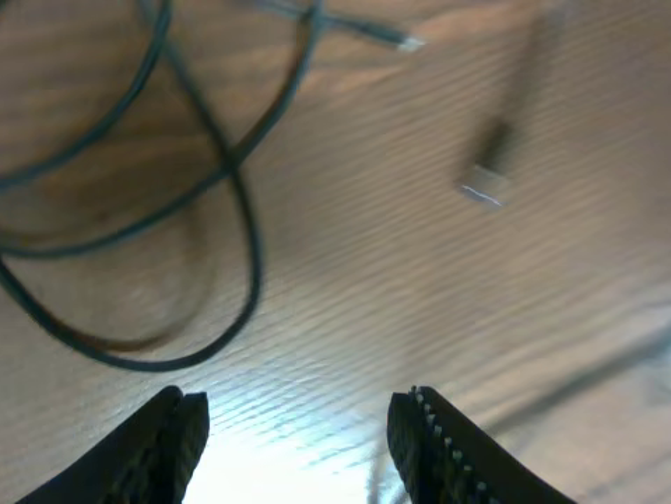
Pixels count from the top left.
Point column 69, row 163 has a depth from the camera of 182mm.
As for point column 509, row 184 and point column 285, row 434, the farther away is point column 509, row 184.
Point column 147, row 44 appears at a camera distance of 194mm.
The distance between the lens and point column 63, row 380 is 177mm.
From the viewpoint of this photo, point column 269, row 185 is 207mm away.
Between point column 509, row 184 and point column 285, row 434, the distance is 168mm.
The segment joining point column 269, row 185 and point column 63, row 380 has a length of 120mm.
